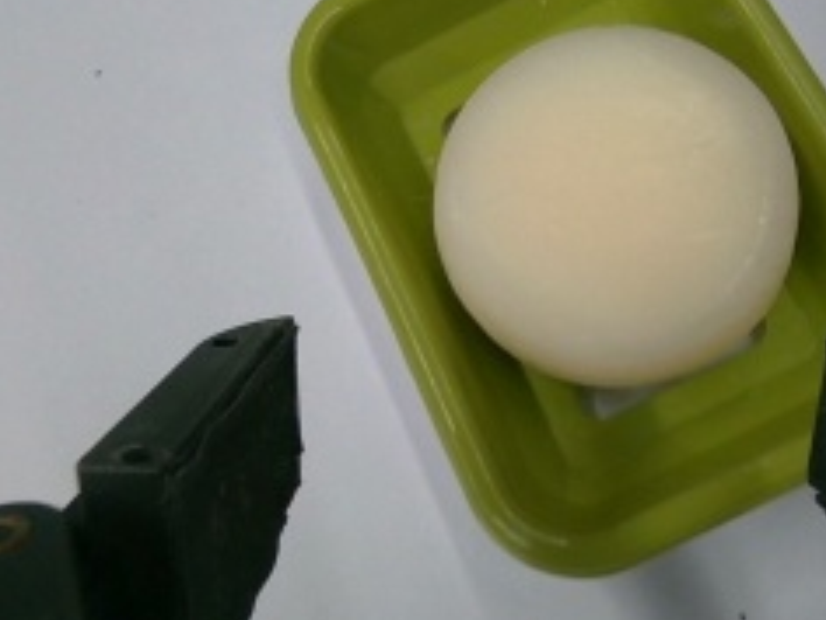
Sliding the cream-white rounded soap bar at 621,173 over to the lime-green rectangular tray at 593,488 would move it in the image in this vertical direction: down.
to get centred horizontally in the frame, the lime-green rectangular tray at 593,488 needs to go left.
